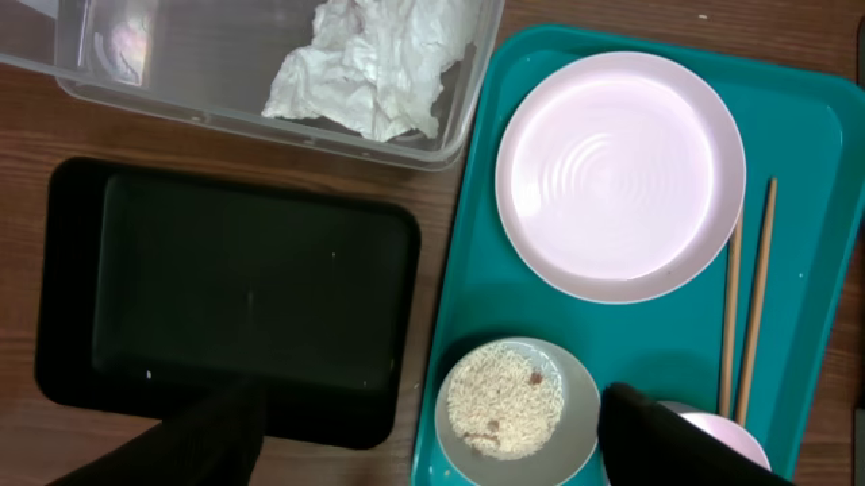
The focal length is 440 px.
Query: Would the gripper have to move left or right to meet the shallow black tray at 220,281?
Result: Relative to the gripper, the shallow black tray at 220,281 is on the left.
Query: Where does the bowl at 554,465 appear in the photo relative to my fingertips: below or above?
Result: The bowl at 554,465 appears below the fingertips in the photo.
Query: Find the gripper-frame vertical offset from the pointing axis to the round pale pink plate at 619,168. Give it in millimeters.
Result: For the arm to point straight at the round pale pink plate at 619,168, its up/down shift in the end effector's frame is 23 millimeters down.
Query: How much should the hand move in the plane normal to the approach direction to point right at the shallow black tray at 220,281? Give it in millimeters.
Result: The alignment correction needed for the shallow black tray at 220,281 in the end effector's frame is 171 millimeters left and 110 millimeters down.
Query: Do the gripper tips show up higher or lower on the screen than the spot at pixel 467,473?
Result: In the camera image, the gripper tips appear higher than the spot at pixel 467,473.
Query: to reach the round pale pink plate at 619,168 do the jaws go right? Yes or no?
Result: yes
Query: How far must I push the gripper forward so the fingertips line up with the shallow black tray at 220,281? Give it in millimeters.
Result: The gripper's remaining advance to be level with the shallow black tray at 220,281 is 232 millimeters.
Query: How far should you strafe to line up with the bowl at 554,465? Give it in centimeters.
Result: With respect to the gripper tips, the lateral displacement of the bowl at 554,465 is 9.2 centimeters right.
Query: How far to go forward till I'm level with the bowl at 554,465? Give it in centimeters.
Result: Ignoring sideways offset, the bowl at 554,465 is ahead of the fingertips along the gripper's axis by 15.3 centimeters.
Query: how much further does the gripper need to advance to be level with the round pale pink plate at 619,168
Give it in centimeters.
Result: The forward distance from the fingertips along the gripper's pointing direction to the round pale pink plate at 619,168 is 25.9 centimeters.
